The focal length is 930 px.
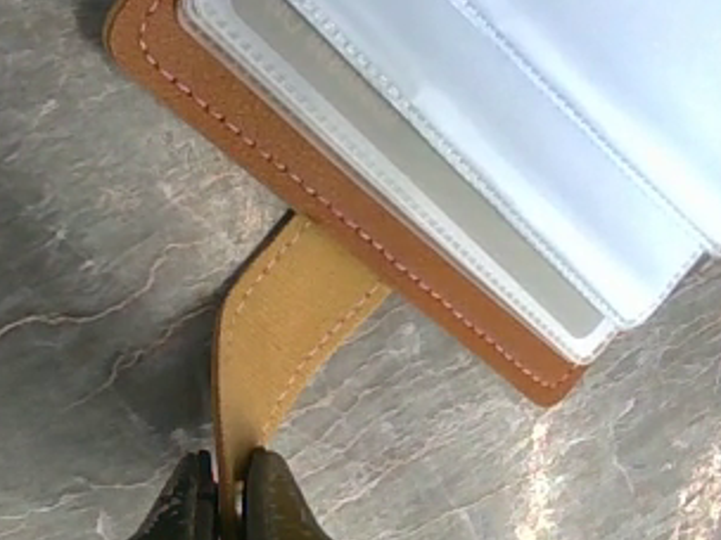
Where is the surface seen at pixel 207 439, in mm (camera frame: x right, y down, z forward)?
(-25, 28, 149)

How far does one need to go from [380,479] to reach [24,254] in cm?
7.8

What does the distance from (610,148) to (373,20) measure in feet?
0.14

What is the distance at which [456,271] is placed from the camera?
0.15m

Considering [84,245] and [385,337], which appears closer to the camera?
[84,245]

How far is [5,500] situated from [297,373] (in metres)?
0.05

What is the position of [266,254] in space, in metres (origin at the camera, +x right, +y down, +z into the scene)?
(-0.014, -0.002, 0.140)

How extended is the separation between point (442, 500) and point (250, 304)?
0.205 feet

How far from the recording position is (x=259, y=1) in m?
0.12

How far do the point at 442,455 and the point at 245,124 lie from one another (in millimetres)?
77

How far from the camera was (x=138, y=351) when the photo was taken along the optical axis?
0.14 metres

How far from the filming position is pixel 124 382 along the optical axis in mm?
139

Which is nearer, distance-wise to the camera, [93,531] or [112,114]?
[112,114]

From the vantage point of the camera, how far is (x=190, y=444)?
148 mm

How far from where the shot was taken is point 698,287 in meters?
0.18

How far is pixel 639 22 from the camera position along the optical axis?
0.13m

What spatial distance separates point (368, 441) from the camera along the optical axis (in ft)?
0.54

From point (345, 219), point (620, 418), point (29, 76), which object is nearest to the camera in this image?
point (29, 76)

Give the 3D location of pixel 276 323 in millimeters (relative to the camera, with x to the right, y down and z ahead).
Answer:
(-13, 8, 142)

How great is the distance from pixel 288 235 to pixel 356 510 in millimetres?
58

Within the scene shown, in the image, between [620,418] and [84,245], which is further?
[620,418]

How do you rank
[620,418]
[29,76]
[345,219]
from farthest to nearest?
[620,418] > [345,219] > [29,76]

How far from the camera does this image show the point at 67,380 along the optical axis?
13.4 cm
